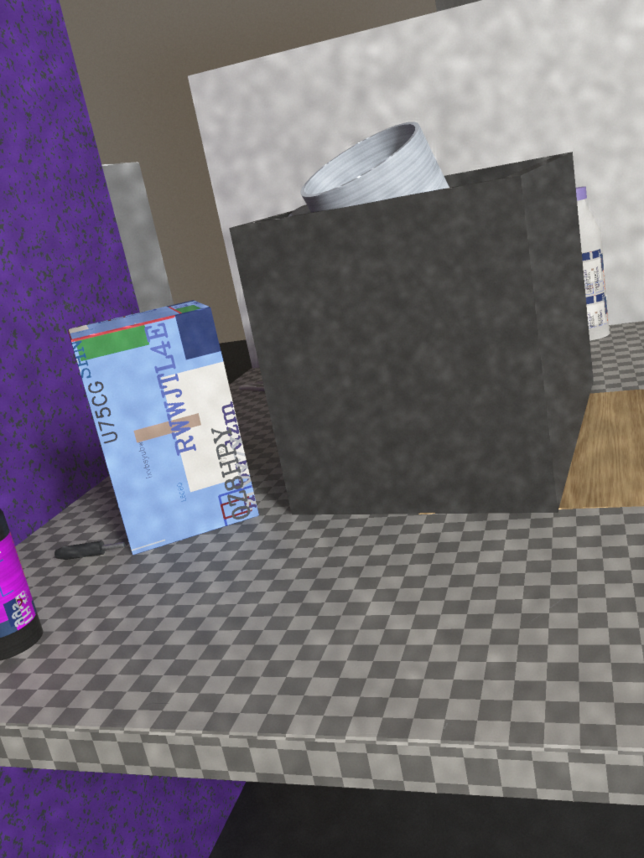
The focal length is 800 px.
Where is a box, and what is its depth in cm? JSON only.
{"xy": [165, 422], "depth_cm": 59.0}
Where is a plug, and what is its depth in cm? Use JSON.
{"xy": [85, 550], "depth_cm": 61.3}
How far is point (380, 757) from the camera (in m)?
0.36
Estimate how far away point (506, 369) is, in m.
0.52
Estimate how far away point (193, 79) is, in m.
1.08
